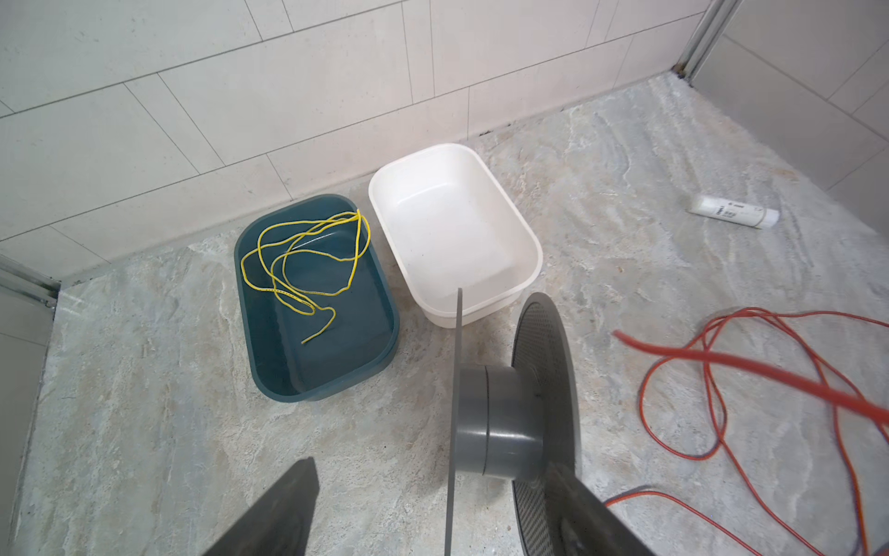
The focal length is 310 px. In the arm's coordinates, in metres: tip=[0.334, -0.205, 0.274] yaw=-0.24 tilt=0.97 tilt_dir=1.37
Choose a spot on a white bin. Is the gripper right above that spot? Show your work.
White bin: at (461, 238)
Going straight down, the gripper lands at: (442, 479)
Error right in the picture ≈ 0.037 m
Error up in the picture ≈ 0.288 m
Picture right, in the arm's axes = (cos(yaw), sin(yaw)) = (cos(-0.24), sin(-0.24)) = (0.971, -0.238)
Picture up, in the arm's axes = (-sin(yaw), cos(yaw)) = (0.238, 0.971)
Move = error right × picture right + error up × picture up = 0.037 × (0.971, -0.238) + 0.288 × (0.238, 0.971) = (0.104, 0.271) m
Goal = tip + move = (0.334, -0.205) + (0.104, 0.271) = (0.438, 0.066) m
Length of the move = √(0.104² + 0.271²) = 0.290 m
Lined up (within 0.02 m)? 0.290 ≥ 0.02, so no
